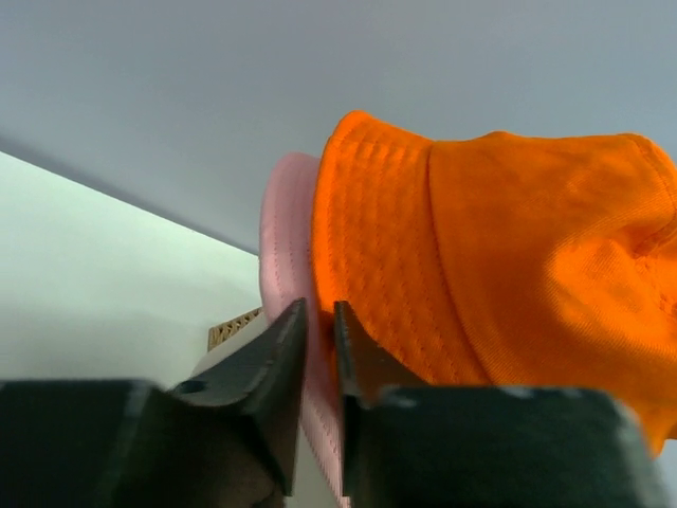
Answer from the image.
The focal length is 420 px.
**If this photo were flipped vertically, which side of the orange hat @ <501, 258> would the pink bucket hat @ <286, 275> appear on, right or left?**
Left.

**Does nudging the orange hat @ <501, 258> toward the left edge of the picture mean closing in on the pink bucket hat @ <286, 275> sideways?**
Yes.

